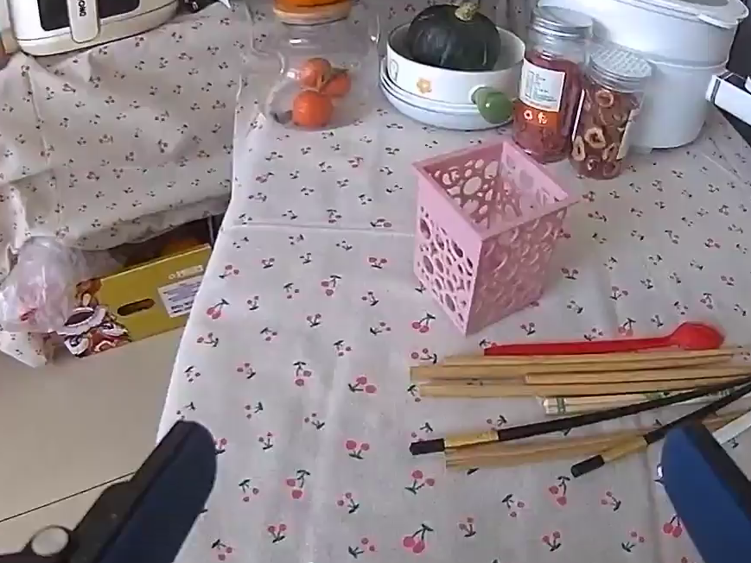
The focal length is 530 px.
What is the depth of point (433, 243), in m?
0.351
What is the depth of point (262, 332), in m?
0.353
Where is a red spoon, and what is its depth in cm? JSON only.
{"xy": [692, 335], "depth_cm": 35.7}
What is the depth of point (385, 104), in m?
0.568
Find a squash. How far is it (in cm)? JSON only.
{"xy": [457, 39], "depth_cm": 49.2}
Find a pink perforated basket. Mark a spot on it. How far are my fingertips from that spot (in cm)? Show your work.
Where the fingertips would meet: pixel (435, 414), depth ≈ 13.1 cm
Pink perforated basket: pixel (467, 265), depth ≈ 31.9 cm
Forward = object depth - fingertip depth = 31.9 - 13.1 = 18.8 cm
Right of the fingertips ≈ 1.9 cm
Down from the fingertips ≈ -4.1 cm
Total distance = √(forward² + right² + down²) = √(18.8² + 1.9² + (-4.1)²) = 19.3 cm
